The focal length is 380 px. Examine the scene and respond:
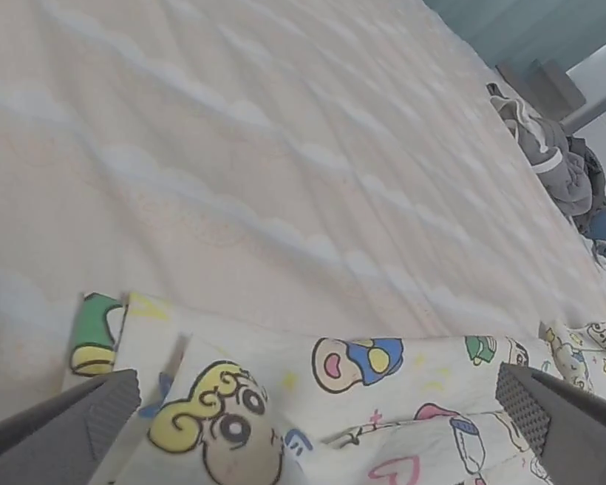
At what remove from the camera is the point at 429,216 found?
12.80 inches

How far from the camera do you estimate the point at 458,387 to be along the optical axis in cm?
23.2

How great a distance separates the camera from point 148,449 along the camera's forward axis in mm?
101

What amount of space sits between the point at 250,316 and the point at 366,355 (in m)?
0.059

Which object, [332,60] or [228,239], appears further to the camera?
[332,60]

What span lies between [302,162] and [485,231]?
25.6cm

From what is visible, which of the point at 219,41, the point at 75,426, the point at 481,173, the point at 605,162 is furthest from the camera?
the point at 605,162

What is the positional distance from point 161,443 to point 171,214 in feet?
0.320

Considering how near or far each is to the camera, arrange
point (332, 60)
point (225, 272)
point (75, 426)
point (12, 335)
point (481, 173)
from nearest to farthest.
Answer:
point (75, 426) < point (12, 335) < point (225, 272) < point (332, 60) < point (481, 173)

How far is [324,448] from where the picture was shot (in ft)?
0.483

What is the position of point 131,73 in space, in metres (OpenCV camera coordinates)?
(-0.095, -0.090, 0.186)

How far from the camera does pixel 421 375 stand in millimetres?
212

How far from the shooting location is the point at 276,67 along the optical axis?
280 millimetres

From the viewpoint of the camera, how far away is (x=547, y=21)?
1.431 metres

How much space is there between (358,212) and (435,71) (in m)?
0.466

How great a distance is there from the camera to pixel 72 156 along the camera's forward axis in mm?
147

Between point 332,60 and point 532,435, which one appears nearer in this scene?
point 532,435

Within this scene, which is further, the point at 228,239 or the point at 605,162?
the point at 605,162

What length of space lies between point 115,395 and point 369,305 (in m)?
0.160

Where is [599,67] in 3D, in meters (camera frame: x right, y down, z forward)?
(1.580, -0.876, 1.552)

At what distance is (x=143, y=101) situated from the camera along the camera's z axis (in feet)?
0.604

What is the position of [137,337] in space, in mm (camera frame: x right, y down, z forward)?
(-59, 35, 131)

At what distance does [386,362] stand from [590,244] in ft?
3.245
